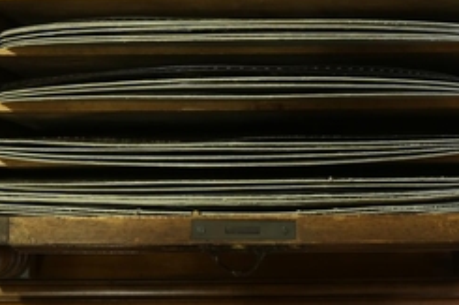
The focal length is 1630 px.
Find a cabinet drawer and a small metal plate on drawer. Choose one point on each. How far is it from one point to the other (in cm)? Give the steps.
Cabinet drawer: pixel (255, 180), depth ≈ 128.4 cm
Small metal plate on drawer: pixel (244, 231), depth ≈ 121.3 cm
Difference across the image ≈ 3.1 cm
Depth difference = 128.4 - 121.3 = 7.1 cm
Straight-line distance = √(difference across the image² + depth difference²) = √(3.1² + 7.1²) = 7.7 cm
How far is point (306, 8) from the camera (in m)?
1.35
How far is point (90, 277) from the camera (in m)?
1.58
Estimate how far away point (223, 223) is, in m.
1.21
